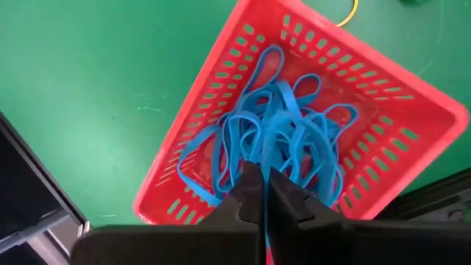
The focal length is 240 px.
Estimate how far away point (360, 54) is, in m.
0.102
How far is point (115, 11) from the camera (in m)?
0.179
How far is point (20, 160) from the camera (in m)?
0.244
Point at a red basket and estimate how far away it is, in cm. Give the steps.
Position in the image: (412, 126)
Opposite edges: (189, 92), (387, 204)
Span in pixels = sqrt((387 - 189)^2 + (204 - 92)^2) = 227 px
Physical span ≈ 11.5 cm
Depth = focal length * physical span / span in pixels = 240 * 11.5 / 227 = 12.2 cm
